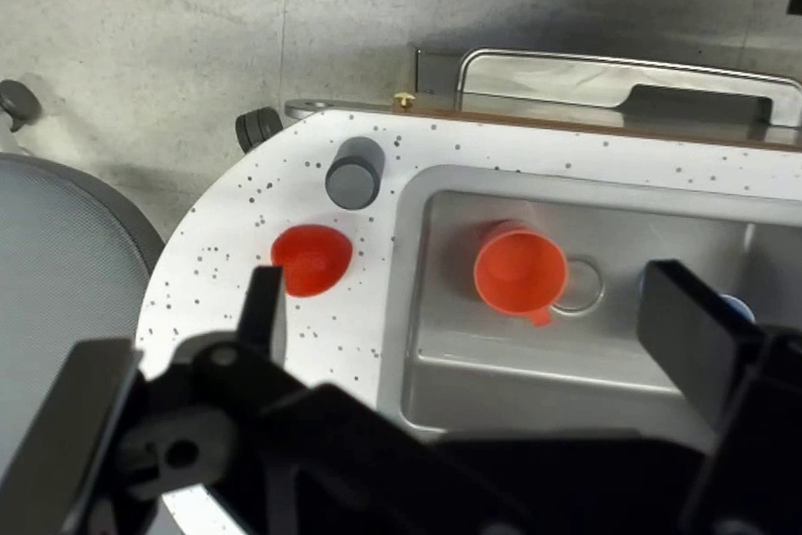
which way does the orange cup need to move to get to the grey cylinder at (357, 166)? left or right?
left
is the grey cylinder narrow enough for a gripper opening of 6.4 cm?
yes
Does the orange cup measure under 10 cm across?
yes
The orange cup stays where it is. Does the grey cylinder need to move up or down in the image to get there?
down
